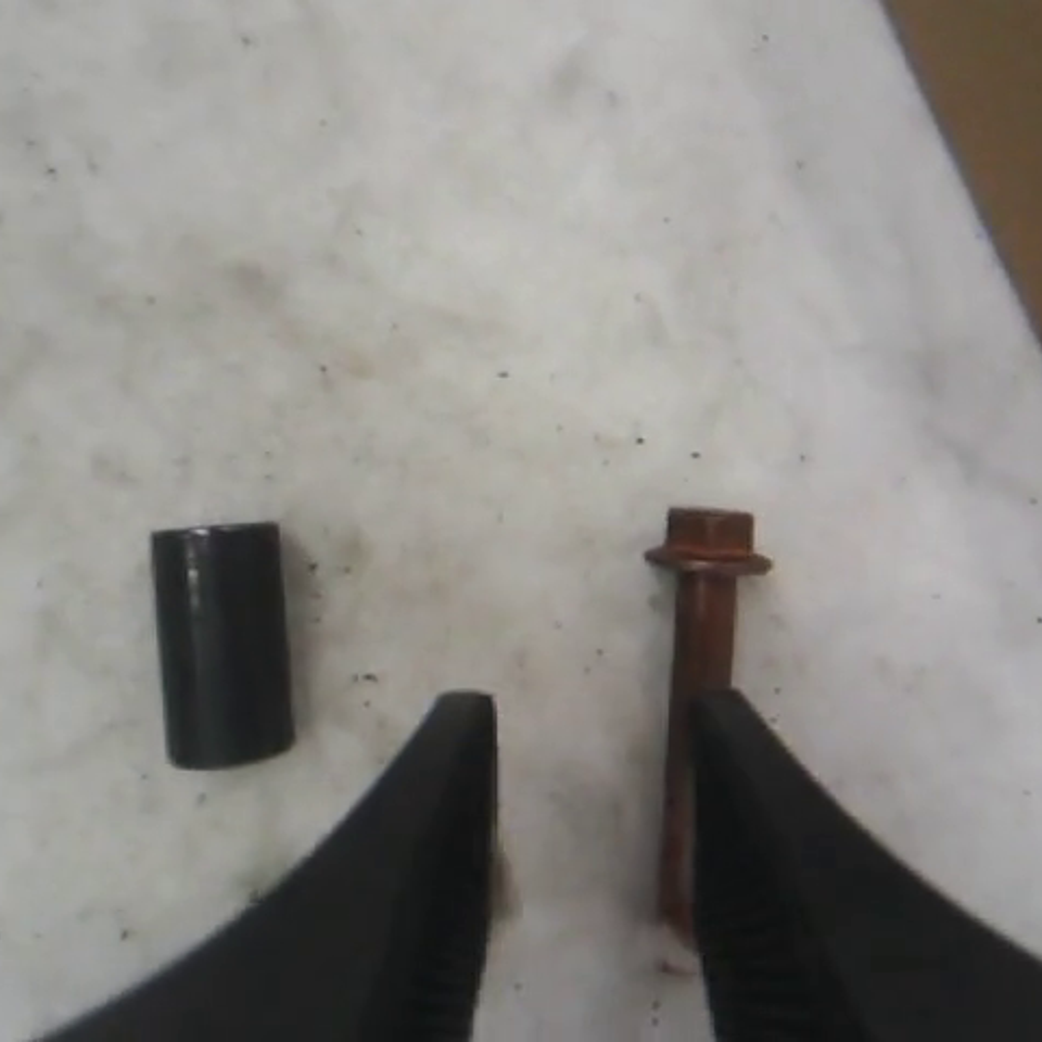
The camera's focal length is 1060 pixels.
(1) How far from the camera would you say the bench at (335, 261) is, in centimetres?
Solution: Roughly 16.8 cm.
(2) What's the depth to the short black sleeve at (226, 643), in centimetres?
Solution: Roughly 15.0 cm.
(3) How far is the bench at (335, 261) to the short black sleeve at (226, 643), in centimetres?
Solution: Roughly 6.1 cm.
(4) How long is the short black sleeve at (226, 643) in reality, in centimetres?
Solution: Roughly 3.4 cm.
